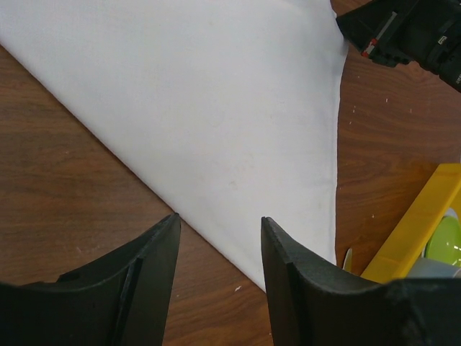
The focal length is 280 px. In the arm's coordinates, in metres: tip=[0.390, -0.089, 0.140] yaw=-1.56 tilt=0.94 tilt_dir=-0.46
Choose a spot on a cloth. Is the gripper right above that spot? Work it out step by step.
Cloth: at (212, 95)
Where the gripper would land: (149, 197)
Error right in the image ≈ 0.062 m
Error up in the image ≈ 0.100 m
Image right, in the arm's axes = (cos(yaw), sin(yaw)) = (cos(-1.56), sin(-1.56)) = (0.011, -1.000)
Image up, in the arm's axes = (-sin(yaw), cos(yaw)) = (1.000, 0.011)
Move = error right * image right + error up * image up = 0.062 * (0.011, -1.000) + 0.100 * (1.000, 0.011) = (0.101, -0.061) m
Goal = tip + move = (0.390, -0.089) + (0.101, -0.061) = (0.491, -0.150) m
Length of the move = sqrt(0.101^2 + (-0.061)^2) = 0.118 m
Lined up (within 0.02 m)? 0.118 >= 0.02, so no
